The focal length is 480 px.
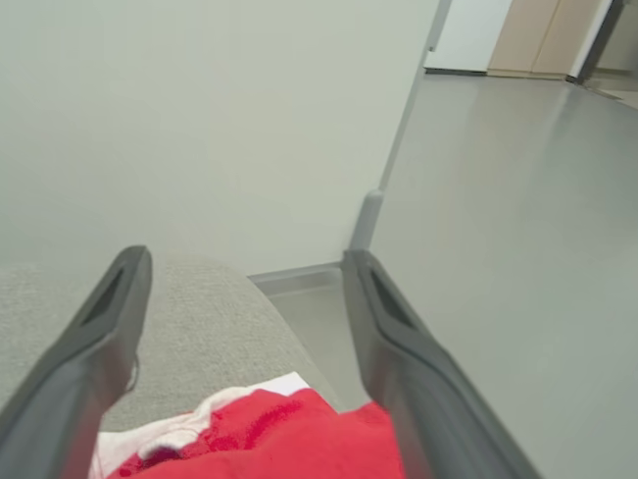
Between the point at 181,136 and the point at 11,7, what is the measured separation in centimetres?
26.6

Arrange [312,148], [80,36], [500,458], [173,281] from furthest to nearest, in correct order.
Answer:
[312,148] → [80,36] → [173,281] → [500,458]

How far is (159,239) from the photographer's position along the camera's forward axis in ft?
2.408

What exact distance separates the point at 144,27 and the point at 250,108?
0.196 meters

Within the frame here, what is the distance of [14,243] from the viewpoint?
2.011ft

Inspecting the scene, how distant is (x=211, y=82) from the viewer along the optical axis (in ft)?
2.138

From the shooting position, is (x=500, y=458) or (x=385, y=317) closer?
(x=500, y=458)

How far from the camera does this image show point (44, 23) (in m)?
0.496

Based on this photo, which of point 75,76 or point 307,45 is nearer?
point 75,76

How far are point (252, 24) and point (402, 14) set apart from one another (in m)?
0.262

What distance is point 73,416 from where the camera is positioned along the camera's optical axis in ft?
0.215

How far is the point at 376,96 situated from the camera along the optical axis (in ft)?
2.737

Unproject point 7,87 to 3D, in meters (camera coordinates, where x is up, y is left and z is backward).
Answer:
(0.179, 0.364, -0.509)

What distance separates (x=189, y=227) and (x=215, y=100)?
0.209 m

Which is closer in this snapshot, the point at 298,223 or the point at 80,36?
the point at 80,36

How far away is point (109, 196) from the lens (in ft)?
2.141

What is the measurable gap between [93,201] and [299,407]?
0.502 metres

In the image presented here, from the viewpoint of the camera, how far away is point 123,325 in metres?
0.085

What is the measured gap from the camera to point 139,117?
2.023ft

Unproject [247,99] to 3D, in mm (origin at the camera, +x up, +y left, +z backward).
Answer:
(205, 104, -697)

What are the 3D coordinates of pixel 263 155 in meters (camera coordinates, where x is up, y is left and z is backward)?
(0.134, 0.089, -0.766)

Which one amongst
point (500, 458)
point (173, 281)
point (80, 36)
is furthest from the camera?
point (80, 36)

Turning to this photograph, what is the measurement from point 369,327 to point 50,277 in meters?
0.348
